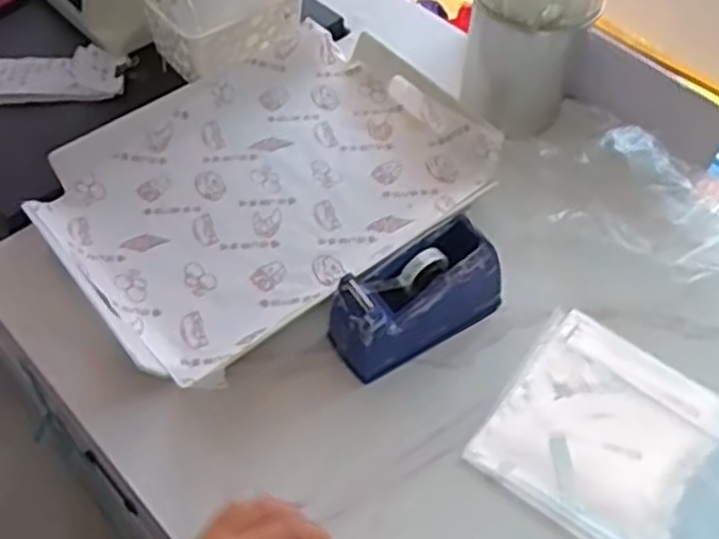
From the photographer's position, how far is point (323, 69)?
800 mm

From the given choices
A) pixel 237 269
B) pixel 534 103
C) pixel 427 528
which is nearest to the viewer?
pixel 427 528

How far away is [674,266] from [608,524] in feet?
0.753

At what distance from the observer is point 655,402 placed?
1.980 feet

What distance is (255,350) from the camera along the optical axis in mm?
610

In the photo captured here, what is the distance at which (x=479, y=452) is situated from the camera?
57.1 cm

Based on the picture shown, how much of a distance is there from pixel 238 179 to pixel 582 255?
1.044 ft

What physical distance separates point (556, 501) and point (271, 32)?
506 millimetres

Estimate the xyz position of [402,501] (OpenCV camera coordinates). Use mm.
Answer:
(30, 166, 553)

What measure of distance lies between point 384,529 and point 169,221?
1.077 feet

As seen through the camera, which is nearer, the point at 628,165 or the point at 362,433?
the point at 362,433

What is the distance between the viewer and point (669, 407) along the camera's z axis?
60.0cm

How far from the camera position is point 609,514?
55.3 centimetres

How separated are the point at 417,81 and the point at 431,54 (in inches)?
6.17

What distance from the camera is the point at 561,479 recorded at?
56.7cm

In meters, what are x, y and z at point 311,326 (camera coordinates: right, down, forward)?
(-0.040, 0.047, 0.626)

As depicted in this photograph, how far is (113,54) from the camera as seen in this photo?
2.521 feet

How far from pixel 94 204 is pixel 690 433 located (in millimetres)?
531

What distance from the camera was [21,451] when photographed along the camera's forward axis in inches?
56.85

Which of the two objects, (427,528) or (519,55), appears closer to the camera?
(427,528)

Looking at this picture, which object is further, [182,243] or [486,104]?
[486,104]

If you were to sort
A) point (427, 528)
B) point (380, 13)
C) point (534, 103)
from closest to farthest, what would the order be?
point (427, 528)
point (534, 103)
point (380, 13)

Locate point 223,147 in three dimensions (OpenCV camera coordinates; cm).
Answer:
(-13.2, -11.9, 73.4)
